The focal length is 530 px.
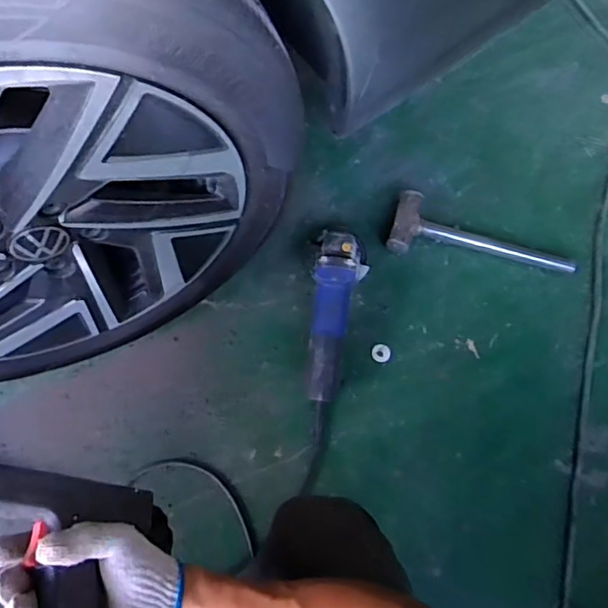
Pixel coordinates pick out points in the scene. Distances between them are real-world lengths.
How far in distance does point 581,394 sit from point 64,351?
77.6cm

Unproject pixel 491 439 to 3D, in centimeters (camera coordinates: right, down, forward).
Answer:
(29.2, 21.1, 79.9)

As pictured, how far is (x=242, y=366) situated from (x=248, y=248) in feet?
0.660

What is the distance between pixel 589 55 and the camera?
3.224 ft

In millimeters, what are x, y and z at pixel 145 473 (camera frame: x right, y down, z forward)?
(-237, 252, 782)

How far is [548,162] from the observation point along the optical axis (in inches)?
36.86

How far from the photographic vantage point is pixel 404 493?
2.599ft

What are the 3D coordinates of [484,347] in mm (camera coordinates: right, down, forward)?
(289, 70, 826)

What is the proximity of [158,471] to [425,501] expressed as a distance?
1.333 ft

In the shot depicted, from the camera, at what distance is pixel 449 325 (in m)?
0.852

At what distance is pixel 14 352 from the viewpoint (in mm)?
713

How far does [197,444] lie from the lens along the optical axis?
802 mm

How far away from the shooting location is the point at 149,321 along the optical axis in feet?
2.560

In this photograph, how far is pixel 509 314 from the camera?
850 millimetres

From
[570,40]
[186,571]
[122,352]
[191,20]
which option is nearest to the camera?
[191,20]

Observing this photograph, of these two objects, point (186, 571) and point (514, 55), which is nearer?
point (186, 571)

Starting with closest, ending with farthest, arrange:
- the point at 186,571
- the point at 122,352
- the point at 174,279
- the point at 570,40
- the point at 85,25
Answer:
the point at 85,25
the point at 186,571
the point at 174,279
the point at 122,352
the point at 570,40

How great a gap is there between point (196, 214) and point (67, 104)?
0.229 meters

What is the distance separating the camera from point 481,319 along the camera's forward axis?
850mm

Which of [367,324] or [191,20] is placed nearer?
[191,20]

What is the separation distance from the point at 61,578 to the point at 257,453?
0.399 meters

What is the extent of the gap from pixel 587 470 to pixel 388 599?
49.4 cm
